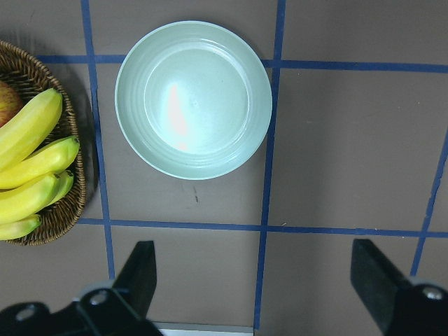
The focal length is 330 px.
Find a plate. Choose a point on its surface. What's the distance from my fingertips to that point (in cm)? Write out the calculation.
Where the fingertips would meet: at (253, 246), depth ~ 15.9 cm
Plate: at (193, 96), depth ~ 42.3 cm
Ahead = object depth - fingertip depth = 42.3 - 15.9 = 26.4 cm
Right of the fingertips ~ -5.8 cm
Down from the fingertips ~ -13.0 cm
Distance = sqrt(ahead**2 + right**2 + down**2) = sqrt(26.4**2 + (-5.8)**2 + (-13.0)**2) = 30.0 cm
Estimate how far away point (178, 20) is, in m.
0.401
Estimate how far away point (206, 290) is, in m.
0.530
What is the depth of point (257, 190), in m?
0.470
